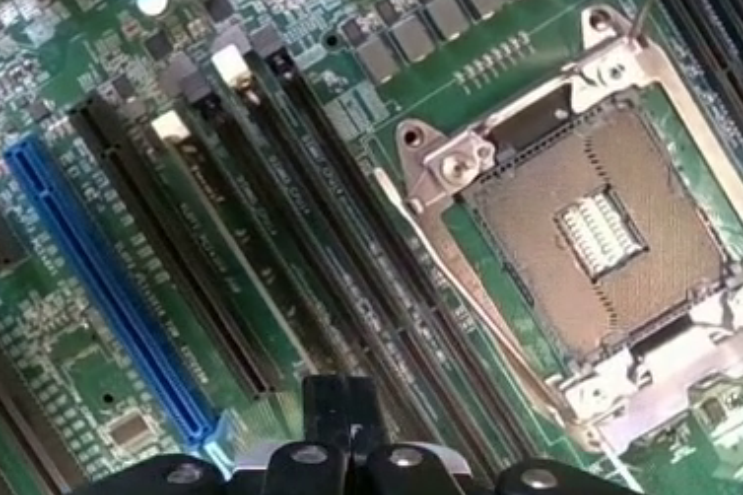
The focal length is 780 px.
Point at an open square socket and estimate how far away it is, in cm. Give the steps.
Pixel: (607, 219)
Endpoints: (517, 99), (691, 389)
Size in pixels = sqrt((691 - 517)^2 + (389 - 99)^2) = 338 px
Actual size ≈ 8.5 cm
Depth = focal length * actual size / size in pixels = 780 * 8.5 / 338 = 19.6 cm
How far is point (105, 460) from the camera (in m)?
0.213
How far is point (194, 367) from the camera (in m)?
0.210
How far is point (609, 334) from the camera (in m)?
0.202
